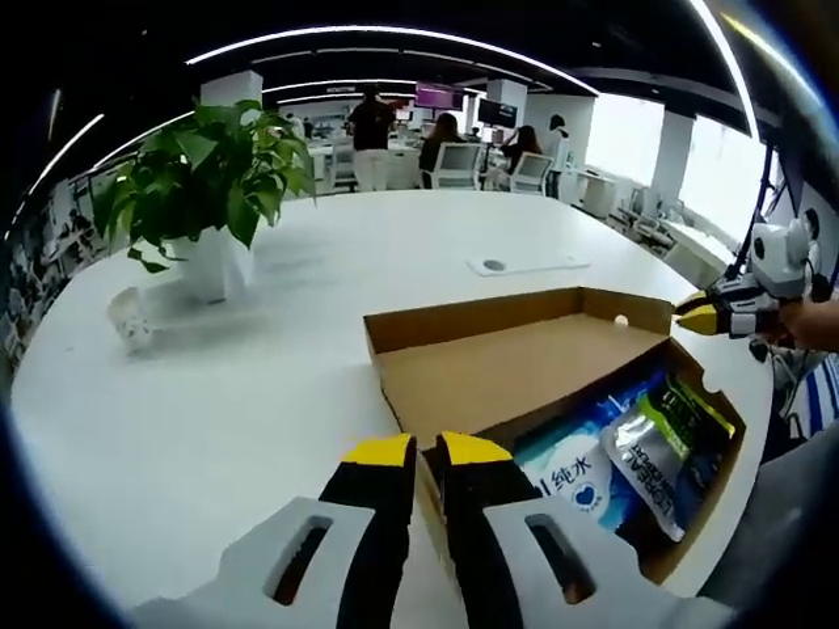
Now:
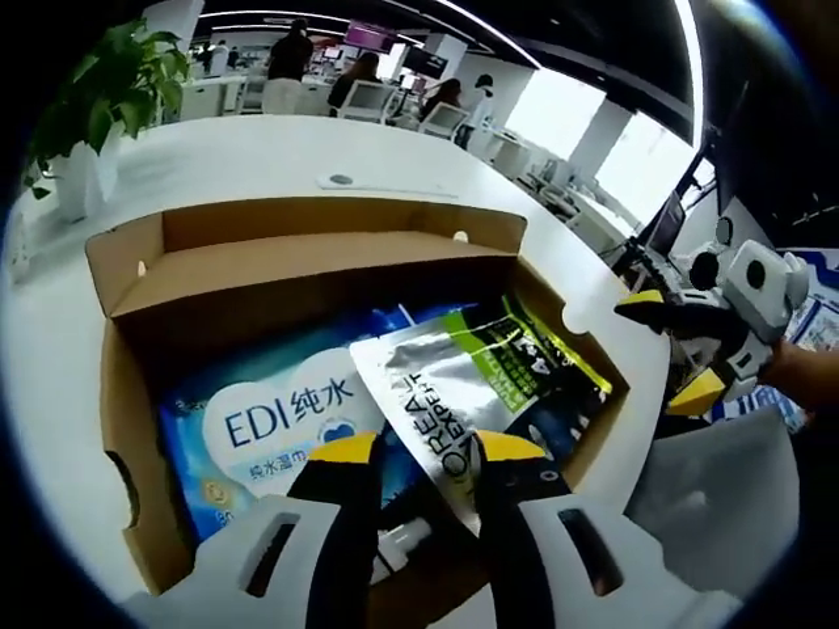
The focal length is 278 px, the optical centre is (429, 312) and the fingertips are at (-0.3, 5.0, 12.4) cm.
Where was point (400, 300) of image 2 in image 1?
[608, 393]
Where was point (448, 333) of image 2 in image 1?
[642, 412]
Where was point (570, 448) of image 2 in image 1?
[713, 478]
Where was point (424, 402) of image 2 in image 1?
[641, 462]
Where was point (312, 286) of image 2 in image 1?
[559, 402]
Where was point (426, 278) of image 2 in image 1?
[620, 373]
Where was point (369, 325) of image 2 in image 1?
[592, 414]
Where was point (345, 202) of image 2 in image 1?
[520, 299]
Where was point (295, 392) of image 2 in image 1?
[554, 471]
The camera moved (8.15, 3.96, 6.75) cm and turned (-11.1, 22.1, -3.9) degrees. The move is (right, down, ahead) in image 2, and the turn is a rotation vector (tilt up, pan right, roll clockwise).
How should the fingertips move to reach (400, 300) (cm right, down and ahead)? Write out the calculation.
In image 1: (608, 393)
Lens distortion: too large to triangulate
Estimated depth ≈ 18.1 cm
Right of the camera = (x − centre x) × depth / focal length = (400 − 429) × 18.1 / 278 = -1.9 cm
Down from the camera = (y − centre y) × depth / focal length = (300 − 312) × 18.1 / 278 = -0.8 cm
From the fingertips = (right, down, depth) − fingertips = (-1.9, -0.8, 18.1) − (-0.3, 5.0, 12.4) = (-1.6, -5.8, 5.7) cm
Would closing now pinch that exact spot? no
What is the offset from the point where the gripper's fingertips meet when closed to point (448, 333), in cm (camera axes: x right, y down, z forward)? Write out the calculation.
In image 1: (642, 412)
Lens distortion: too large to triangulate
Estimated depth ≈ 16.7 cm
Right of the camera = (x − centre x) × depth / focal length = (448 − 429) × 16.7 / 278 = 1.1 cm
Down from the camera = (y − centre y) × depth / focal length = (333 − 312) × 16.7 / 278 = 1.3 cm
From the fingertips = (right, down, depth) − fingertips = (1.1, 1.3, 16.7) − (-0.3, 5.0, 12.4) = (1.4, -3.7, 4.3) cm
Would closing now pinch that exact spot? no
